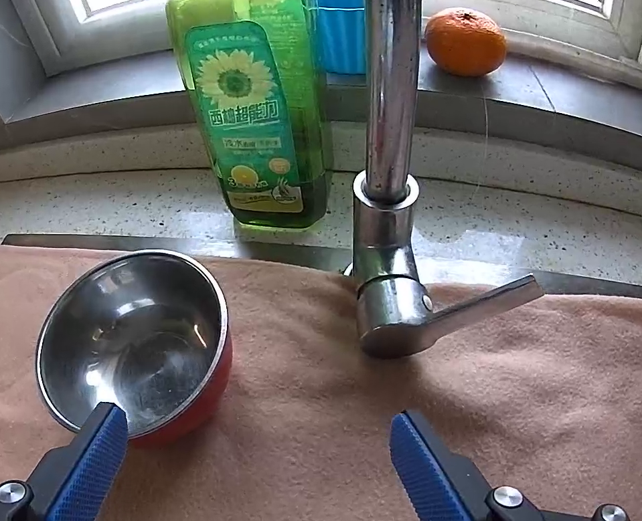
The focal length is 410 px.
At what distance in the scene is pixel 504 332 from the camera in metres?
0.23

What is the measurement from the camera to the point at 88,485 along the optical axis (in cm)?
7.2

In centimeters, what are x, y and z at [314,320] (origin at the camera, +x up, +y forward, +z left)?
(-3.6, 25.0, 0.3)

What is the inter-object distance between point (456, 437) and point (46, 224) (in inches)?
17.09

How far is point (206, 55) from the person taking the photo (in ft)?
0.72

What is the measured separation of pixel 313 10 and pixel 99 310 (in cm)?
22.5

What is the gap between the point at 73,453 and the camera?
2.90 inches

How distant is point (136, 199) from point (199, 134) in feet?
0.30

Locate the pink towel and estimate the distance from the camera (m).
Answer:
(519, 414), 0.203 m

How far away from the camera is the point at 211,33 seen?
206 millimetres

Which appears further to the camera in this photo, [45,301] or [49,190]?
[49,190]

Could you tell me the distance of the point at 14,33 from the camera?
1.178ft

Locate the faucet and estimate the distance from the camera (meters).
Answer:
(385, 147), 0.191 meters

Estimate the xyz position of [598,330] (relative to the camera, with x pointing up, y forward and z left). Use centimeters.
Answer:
(-4.0, 22.8, -18.8)

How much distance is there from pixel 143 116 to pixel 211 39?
19.6 centimetres

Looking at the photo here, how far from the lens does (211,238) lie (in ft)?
1.13

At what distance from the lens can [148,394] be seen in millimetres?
211

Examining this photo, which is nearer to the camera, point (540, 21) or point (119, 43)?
point (540, 21)

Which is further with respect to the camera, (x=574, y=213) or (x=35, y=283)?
(x=574, y=213)
